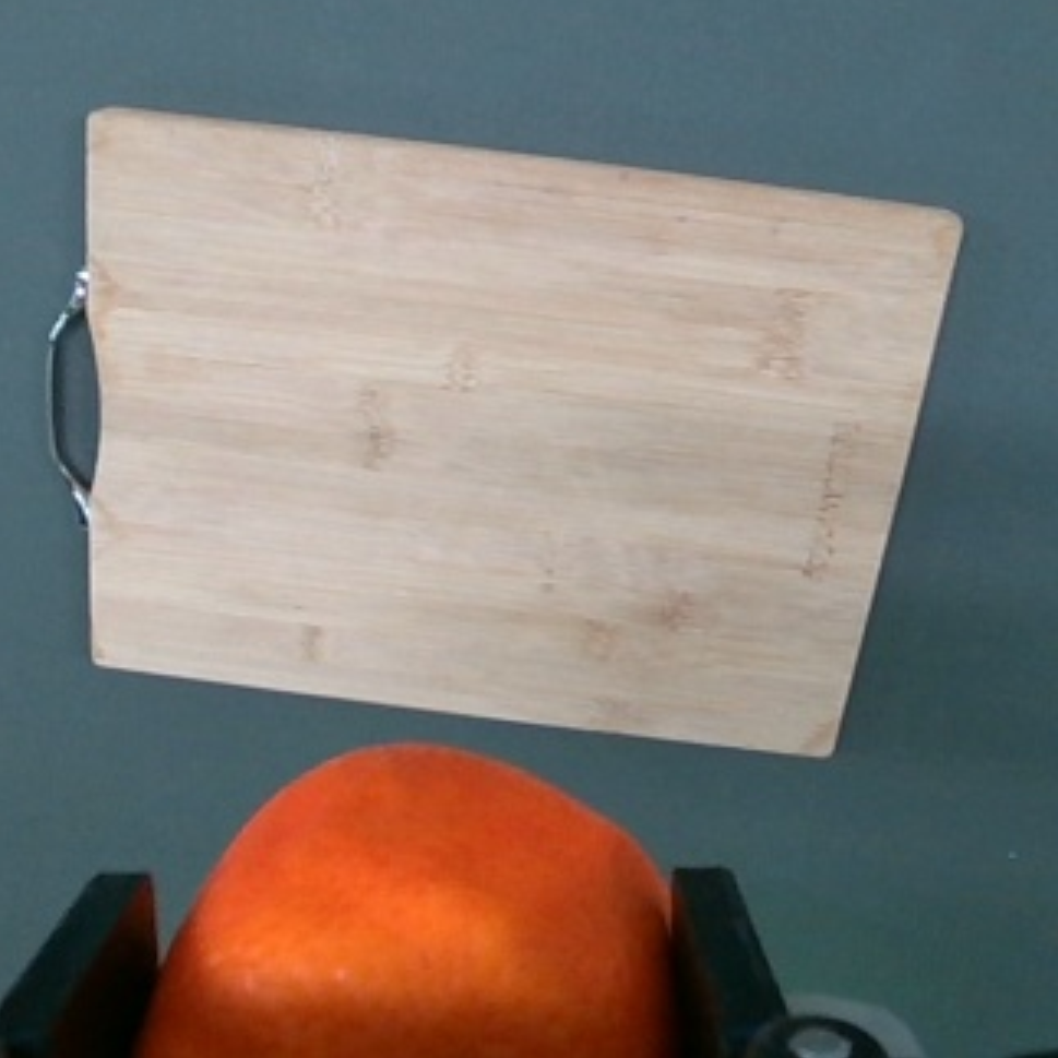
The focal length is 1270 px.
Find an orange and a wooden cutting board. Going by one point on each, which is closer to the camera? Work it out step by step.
Orange: at (407, 1056), depth ~ 12.6 cm
Wooden cutting board: at (479, 434), depth ~ 51.0 cm
Comparison: 12.6 < 51.0
Answer: orange
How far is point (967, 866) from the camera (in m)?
0.590
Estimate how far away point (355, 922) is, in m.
0.133
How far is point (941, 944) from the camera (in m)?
0.607
